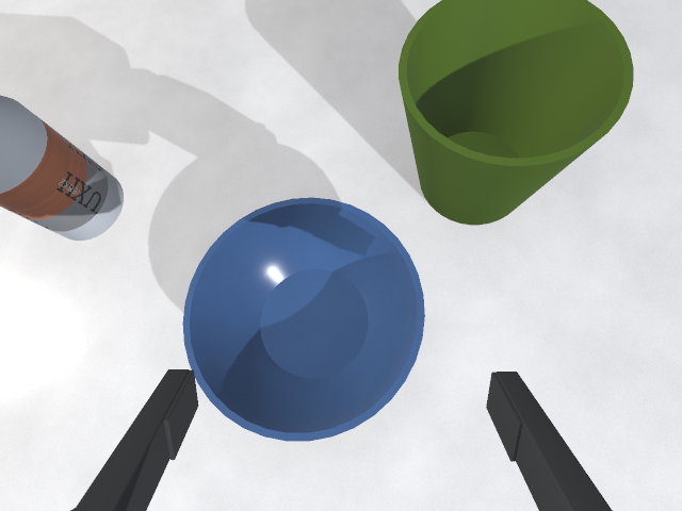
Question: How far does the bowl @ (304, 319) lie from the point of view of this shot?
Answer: I'd estimate 8.6 in.

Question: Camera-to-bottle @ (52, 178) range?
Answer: Roughly 8.1 in from the viewpoint.

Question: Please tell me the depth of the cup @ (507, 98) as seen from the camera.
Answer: It's roughly 8.4 in from the lens.

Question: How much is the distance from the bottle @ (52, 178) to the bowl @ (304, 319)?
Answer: I'd say 5.4 in.

